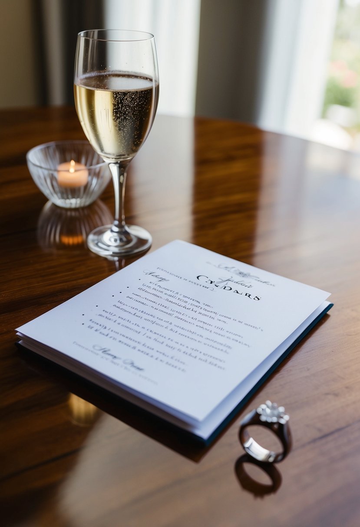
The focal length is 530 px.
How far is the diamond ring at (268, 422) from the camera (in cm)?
41.5
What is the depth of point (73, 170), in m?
0.82
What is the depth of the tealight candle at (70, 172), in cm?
80.2
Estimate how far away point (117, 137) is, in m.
0.64
